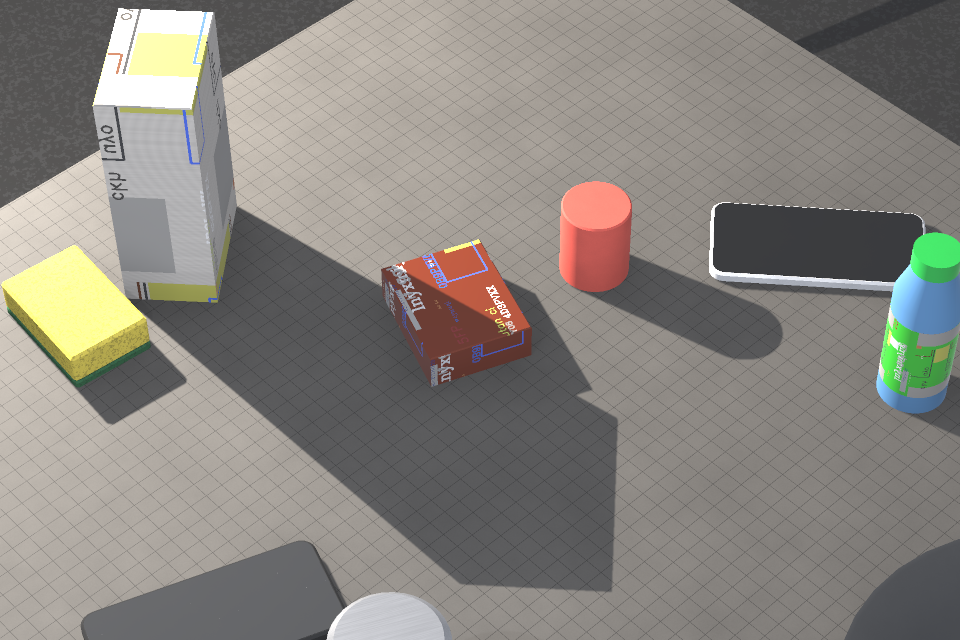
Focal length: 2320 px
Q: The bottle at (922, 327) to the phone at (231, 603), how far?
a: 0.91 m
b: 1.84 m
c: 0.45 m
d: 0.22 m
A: c
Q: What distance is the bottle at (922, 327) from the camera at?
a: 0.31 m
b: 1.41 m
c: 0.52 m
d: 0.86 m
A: b
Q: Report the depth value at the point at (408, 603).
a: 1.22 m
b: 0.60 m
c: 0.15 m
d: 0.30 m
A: a
